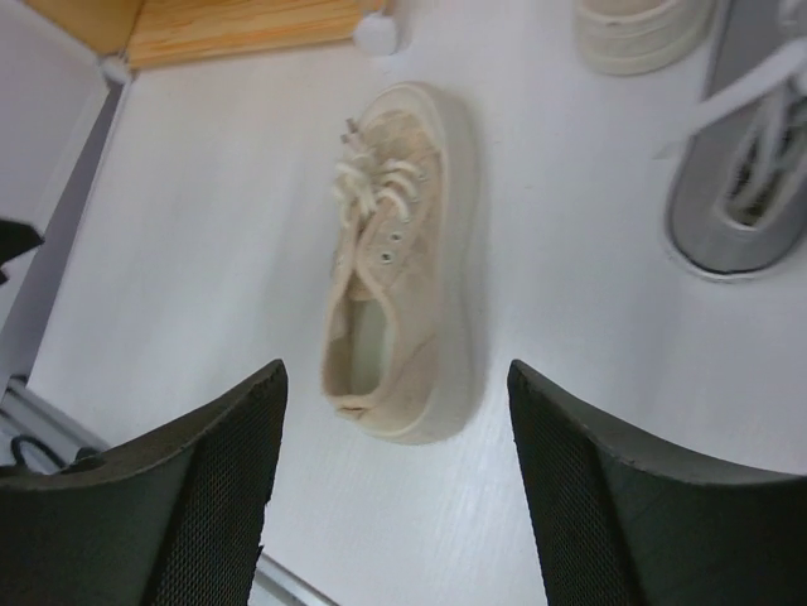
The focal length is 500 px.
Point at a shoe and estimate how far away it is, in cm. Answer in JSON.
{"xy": [405, 190], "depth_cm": 30.6}
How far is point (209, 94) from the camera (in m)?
0.53
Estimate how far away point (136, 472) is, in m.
0.07
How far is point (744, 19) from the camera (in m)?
0.24
